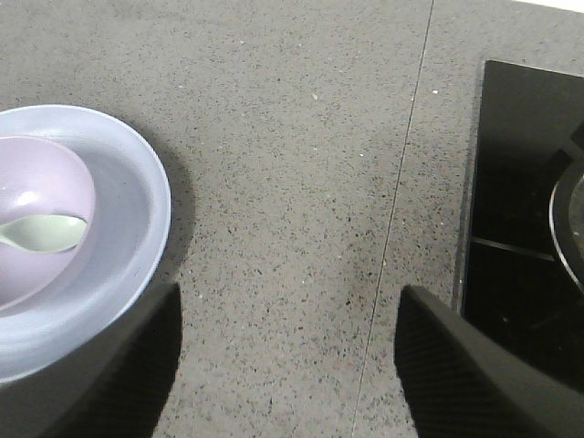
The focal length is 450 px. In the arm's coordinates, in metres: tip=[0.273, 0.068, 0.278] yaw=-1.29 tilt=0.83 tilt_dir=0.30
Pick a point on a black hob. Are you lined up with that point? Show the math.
Black hob: at (525, 202)
Spot straight below the gripper: (292, 386)
Gap right in the picture: about 0.188 m
Gap up in the picture: about 0.143 m
Picture right, in the arm's axes = (cos(yaw), sin(yaw)) = (cos(-1.29), sin(-1.29)) = (0.277, -0.961)
Picture up, in the arm's axes = (-sin(yaw), cos(yaw)) = (0.961, 0.277)
Move = gap right * picture right + gap up * picture up = 0.188 * (0.277, -0.961) + 0.143 * (0.961, 0.277) = (0.189, -0.141) m
Target = tip + move = (0.273, 0.068) + (0.189, -0.141) = (0.462, -0.073) m
Length of the move = sqrt(0.189^2 + (-0.141)^2) = 0.236 m
Lined up (within 0.02 m)? 0.236 >= 0.02, so no
